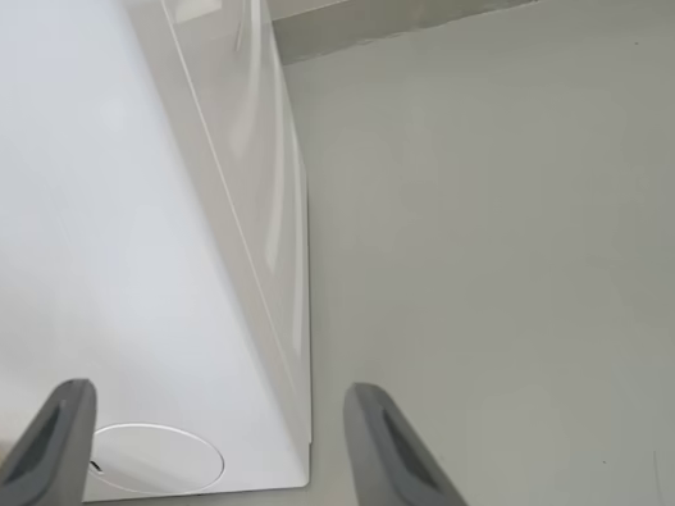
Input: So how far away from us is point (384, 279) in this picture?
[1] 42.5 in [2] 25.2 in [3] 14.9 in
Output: 2
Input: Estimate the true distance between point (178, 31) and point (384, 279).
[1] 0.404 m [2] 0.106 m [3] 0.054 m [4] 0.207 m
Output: 1
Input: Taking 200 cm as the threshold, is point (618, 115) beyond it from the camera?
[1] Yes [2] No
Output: 2
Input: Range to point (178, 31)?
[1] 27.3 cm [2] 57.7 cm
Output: 1
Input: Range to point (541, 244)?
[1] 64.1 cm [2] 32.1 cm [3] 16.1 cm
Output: 1
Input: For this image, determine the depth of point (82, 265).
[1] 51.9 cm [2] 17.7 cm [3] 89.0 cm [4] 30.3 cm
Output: 4
